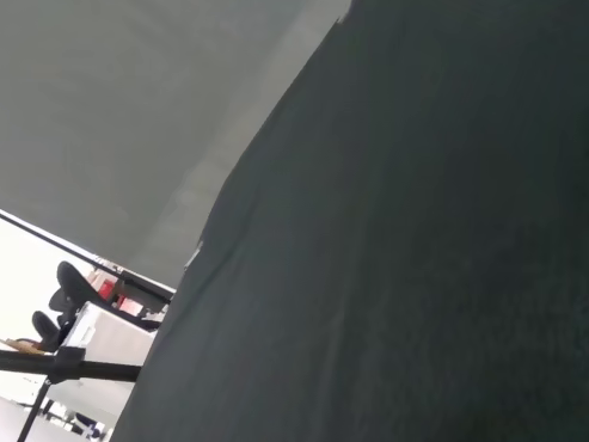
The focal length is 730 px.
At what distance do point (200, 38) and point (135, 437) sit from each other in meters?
1.24

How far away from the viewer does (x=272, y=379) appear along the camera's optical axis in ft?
1.15

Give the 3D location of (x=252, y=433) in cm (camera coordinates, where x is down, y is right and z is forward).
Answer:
(9.7, -1.9, 33.7)

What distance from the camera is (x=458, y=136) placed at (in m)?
0.29

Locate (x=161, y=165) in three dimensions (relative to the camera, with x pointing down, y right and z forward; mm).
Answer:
(-151, -360, 1967)

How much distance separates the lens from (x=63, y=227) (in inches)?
86.24

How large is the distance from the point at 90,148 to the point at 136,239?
1.141 feet

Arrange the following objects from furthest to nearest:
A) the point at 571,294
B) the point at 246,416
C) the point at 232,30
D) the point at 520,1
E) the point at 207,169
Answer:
1. the point at 207,169
2. the point at 232,30
3. the point at 246,416
4. the point at 520,1
5. the point at 571,294

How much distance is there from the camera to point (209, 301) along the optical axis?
619 millimetres

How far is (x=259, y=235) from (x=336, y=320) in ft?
0.86

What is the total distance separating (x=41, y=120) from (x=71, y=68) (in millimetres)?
205

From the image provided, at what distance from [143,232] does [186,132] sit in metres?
0.42

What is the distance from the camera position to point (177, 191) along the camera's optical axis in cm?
201.4

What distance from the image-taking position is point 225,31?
1.66 metres

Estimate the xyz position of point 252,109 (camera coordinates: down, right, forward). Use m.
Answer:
(-0.279, -0.104, 1.806)

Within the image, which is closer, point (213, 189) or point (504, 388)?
point (504, 388)

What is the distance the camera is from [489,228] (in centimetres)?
22.9

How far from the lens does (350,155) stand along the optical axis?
441mm

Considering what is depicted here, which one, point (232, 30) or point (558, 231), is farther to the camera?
point (232, 30)

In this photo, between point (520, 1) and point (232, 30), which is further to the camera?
point (232, 30)

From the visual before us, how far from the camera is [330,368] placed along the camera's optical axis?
0.951ft

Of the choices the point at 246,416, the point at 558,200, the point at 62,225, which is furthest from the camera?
the point at 62,225

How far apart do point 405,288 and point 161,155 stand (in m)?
1.74
